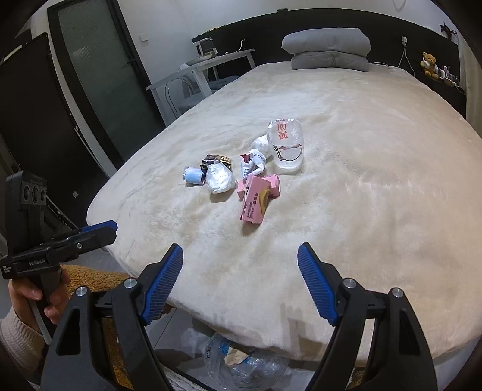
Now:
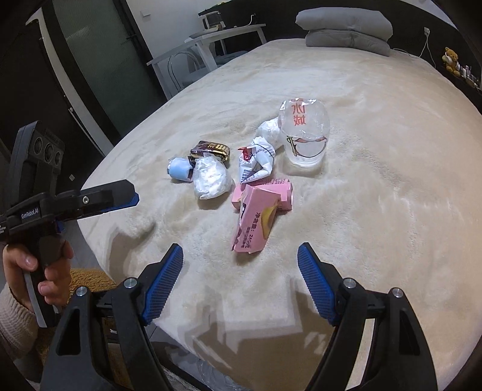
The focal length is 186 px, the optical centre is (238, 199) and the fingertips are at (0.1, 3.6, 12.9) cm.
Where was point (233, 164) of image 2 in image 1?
[234, 171]
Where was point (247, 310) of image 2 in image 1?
[253, 269]
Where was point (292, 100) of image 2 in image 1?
[276, 121]
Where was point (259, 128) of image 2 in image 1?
[253, 143]
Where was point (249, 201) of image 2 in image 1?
[250, 185]
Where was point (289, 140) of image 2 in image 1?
[275, 149]
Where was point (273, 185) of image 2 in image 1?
[266, 177]
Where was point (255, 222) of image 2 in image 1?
[255, 199]
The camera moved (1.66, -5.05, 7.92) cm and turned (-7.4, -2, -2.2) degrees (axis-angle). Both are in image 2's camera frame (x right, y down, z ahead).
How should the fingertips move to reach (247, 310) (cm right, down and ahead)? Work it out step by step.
Match in image 1: (253, 269)
Lens distortion: too large to triangulate
Depth by eye: about 16.0 cm
Right of the camera: about 0.8 cm
Down from the camera: about 11.1 cm
Offset = (right, down, depth) - fingertips = (0.8, 11.1, 16.0) - (0.1, 3.6, 12.9) = (0.7, 7.5, 3.1) cm
Between the fingers? no
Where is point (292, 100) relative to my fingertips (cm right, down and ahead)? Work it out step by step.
Match in image 1: (276, 121)
Lens distortion: too large to triangulate
Depth by eye: about 21.1 cm
Right of the camera: about 7.1 cm
Down from the camera: about -13.0 cm
Offset = (right, down, depth) - fingertips = (7.1, -13.0, 21.1) - (0.1, 3.6, 12.9) = (7.0, -16.6, 8.2) cm
Between the fingers? no
